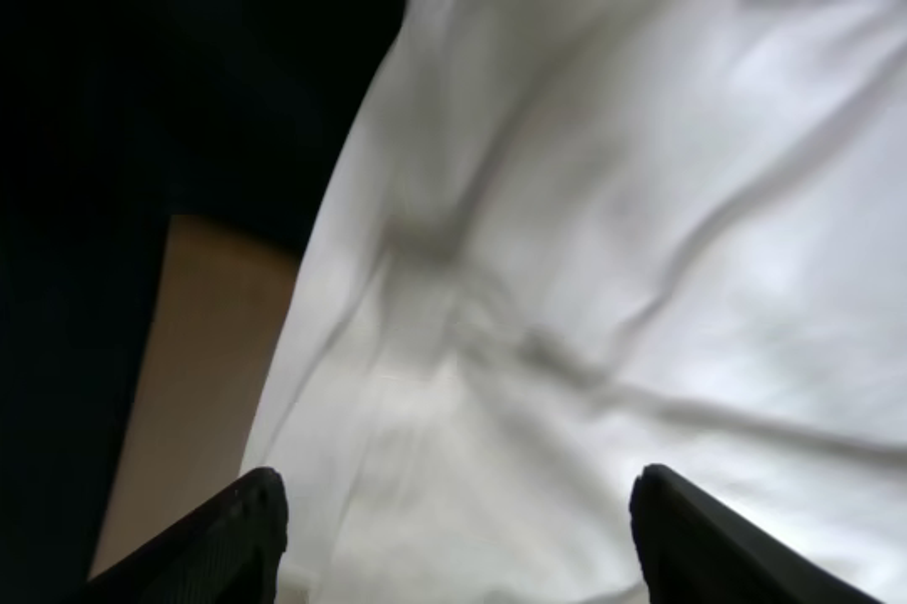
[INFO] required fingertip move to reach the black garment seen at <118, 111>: Left 12.2 centimetres / up 4.9 centimetres / forward 13.3 centimetres.
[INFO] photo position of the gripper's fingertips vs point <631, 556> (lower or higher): Higher.
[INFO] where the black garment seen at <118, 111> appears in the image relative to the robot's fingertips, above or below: Above.
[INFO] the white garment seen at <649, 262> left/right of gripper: Right.
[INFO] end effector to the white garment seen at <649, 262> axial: 14.5 centimetres.
